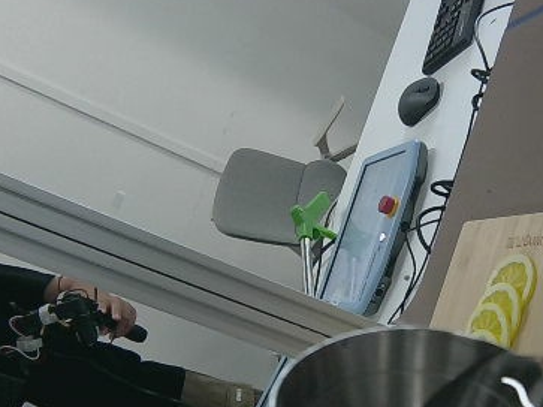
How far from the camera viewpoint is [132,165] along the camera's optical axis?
8.450 feet

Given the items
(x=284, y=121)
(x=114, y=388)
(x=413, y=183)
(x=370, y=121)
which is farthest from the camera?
(x=284, y=121)

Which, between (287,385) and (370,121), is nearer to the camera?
(287,385)

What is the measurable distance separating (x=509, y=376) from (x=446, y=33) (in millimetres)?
1087

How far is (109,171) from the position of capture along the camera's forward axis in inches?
100.41

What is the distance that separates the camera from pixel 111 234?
0.617 m

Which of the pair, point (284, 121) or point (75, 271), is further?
point (284, 121)

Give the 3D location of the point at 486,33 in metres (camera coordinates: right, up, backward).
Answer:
(0.339, 0.269, -1.085)

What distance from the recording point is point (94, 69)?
2.577m

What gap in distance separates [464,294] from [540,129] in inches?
6.73

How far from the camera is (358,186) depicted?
1.256 meters

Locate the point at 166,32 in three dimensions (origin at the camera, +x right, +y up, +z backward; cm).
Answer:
(-37.8, 62.6, -266.1)

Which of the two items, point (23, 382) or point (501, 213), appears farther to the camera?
point (23, 382)

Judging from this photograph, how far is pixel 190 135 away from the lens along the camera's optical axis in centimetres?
264.3

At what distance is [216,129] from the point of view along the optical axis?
267.1 cm

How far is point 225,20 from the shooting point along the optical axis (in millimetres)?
2725

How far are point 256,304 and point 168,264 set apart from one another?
0.087 m

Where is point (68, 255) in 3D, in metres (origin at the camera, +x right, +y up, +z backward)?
(-0.170, -0.044, -0.607)

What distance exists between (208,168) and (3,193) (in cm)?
204.8

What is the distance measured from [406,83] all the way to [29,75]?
1595 mm

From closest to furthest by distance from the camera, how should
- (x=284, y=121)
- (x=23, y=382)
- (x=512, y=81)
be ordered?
(x=512, y=81) → (x=23, y=382) → (x=284, y=121)

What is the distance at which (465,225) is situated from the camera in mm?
644

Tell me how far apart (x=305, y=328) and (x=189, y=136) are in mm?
2049
